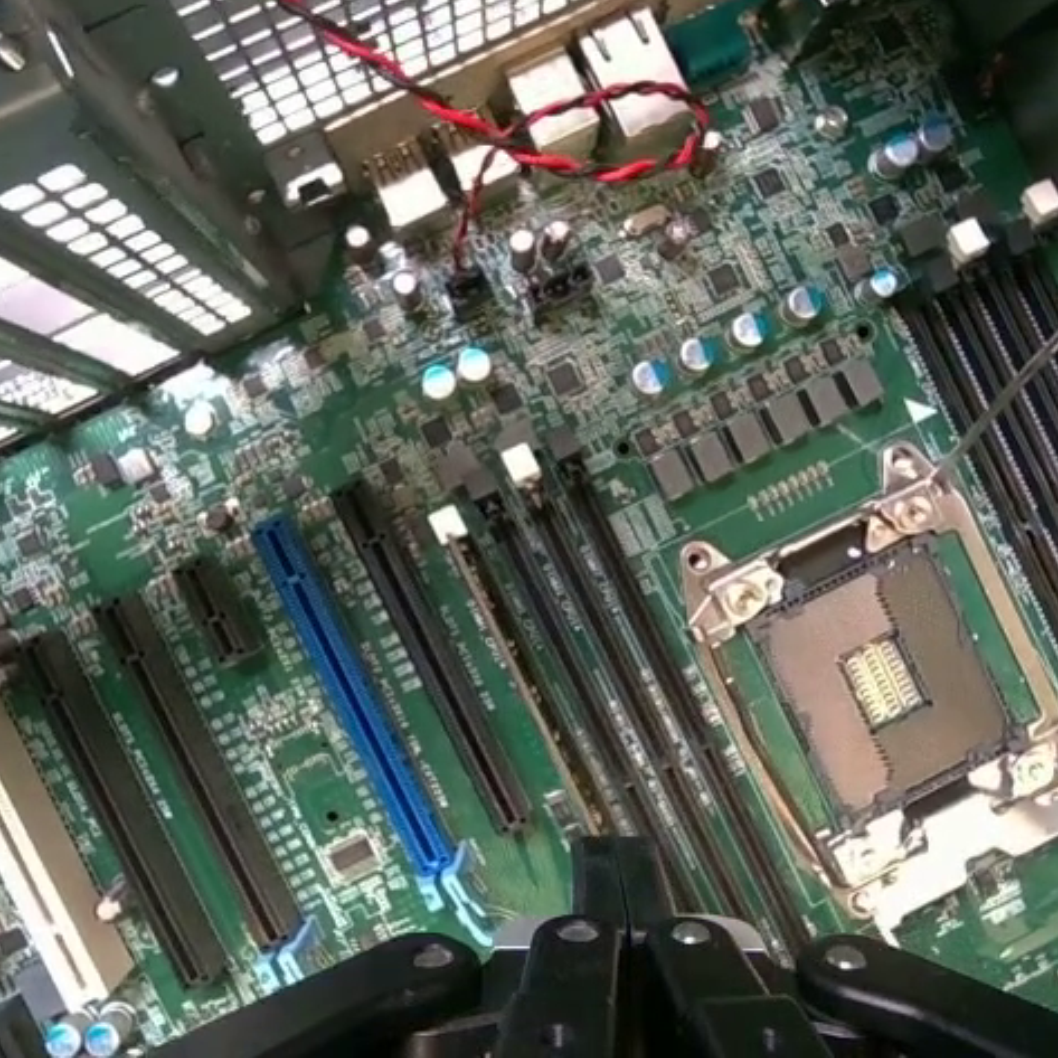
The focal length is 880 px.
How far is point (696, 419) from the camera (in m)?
0.22
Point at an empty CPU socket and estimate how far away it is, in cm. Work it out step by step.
Location: (880, 683)
Opposite edges: (812, 534), (970, 867)
Size in pixels = √((970 - 812)² + (867 - 534)²) = 369 px
Physical size ≈ 8.7 cm
Depth = focal length · physical size / size in pixels = 880 · 8.7 / 369 = 20.7 cm
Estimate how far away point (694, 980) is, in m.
0.10
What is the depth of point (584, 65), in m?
0.19
